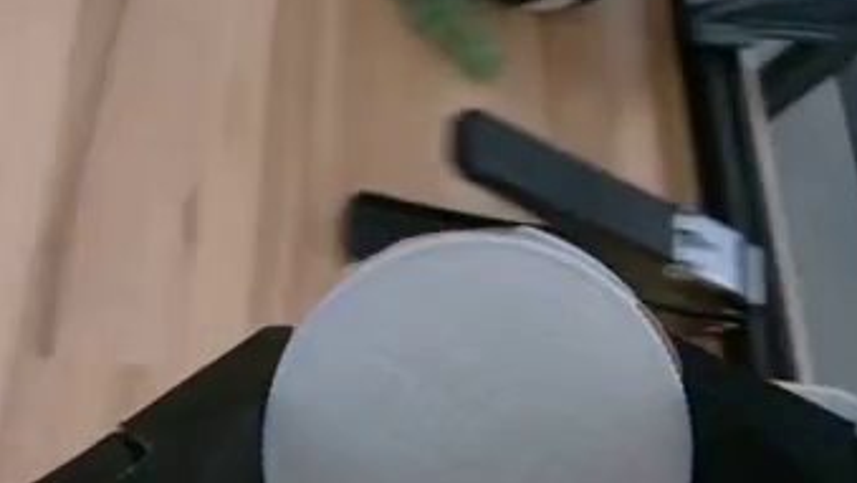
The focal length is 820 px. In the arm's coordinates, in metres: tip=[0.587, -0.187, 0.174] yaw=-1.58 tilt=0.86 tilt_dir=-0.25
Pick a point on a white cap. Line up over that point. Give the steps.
White cap: pixel (474, 365)
Spot straight below the gripper: (478, 357)
Error right in the image ≈ -0.009 m
Error up in the image ≈ -0.008 m
Image right, in the arm's axes = (cos(yaw), sin(yaw)) = (cos(-1.58), sin(-1.58)) = (-0.009, -1.000)
Image up, in the arm's axes = (-sin(yaw), cos(yaw)) = (1.000, -0.009)
Move = error right · image right + error up · image up = -0.009 · (-0.009, -1.000) + (-0.008) · (1.000, -0.009) = (-0.008, 0.009) m
Goal = tip + move = (0.587, -0.187) + (-0.008, 0.009) = (0.579, -0.178) m
Distance to move = √((-0.008)² + 0.009²) = 0.012 m
Lined up already (within 0.02 m)? 0.012 < 0.02, so yes
